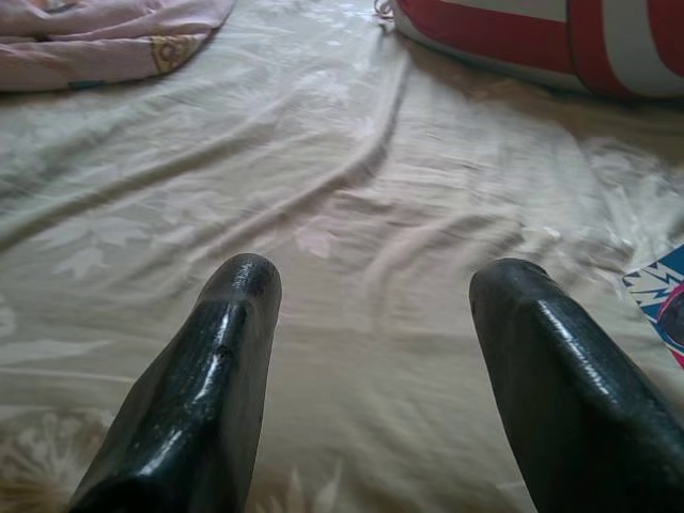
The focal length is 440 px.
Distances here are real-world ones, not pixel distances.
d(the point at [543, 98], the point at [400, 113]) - 0.285 m
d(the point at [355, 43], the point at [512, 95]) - 0.270 m
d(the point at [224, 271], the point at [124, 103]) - 0.463 m
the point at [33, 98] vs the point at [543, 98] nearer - the point at [33, 98]
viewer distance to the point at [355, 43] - 0.714 m
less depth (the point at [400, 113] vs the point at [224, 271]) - the point at [224, 271]
